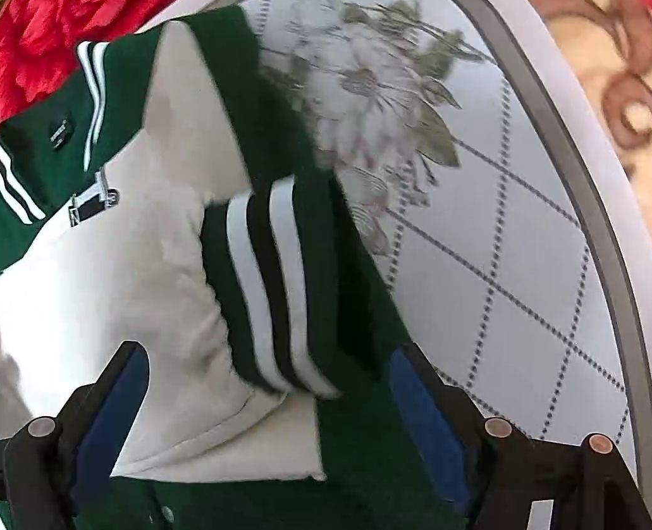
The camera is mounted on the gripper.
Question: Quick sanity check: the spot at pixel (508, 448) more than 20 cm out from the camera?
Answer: No

